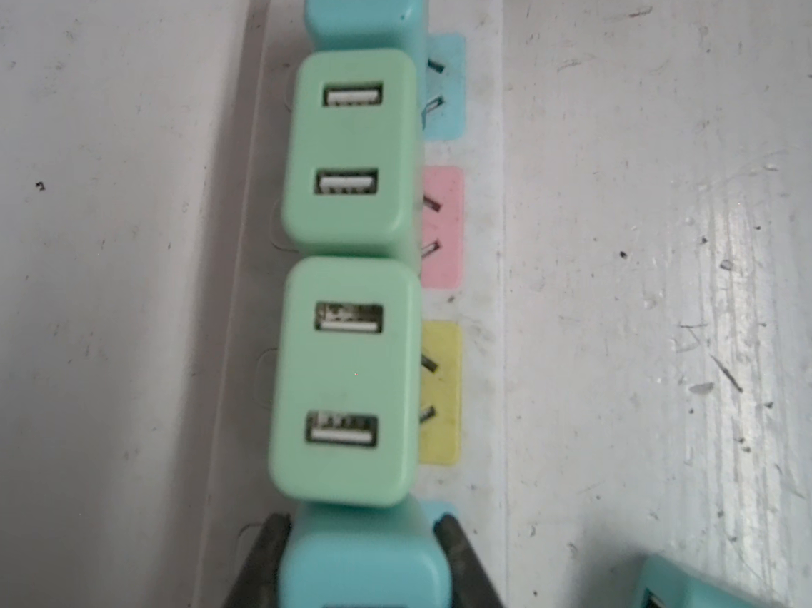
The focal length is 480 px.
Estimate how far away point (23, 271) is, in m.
0.186
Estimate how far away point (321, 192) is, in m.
0.095
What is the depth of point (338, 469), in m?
0.080
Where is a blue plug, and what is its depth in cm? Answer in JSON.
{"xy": [366, 590], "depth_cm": 7.0}
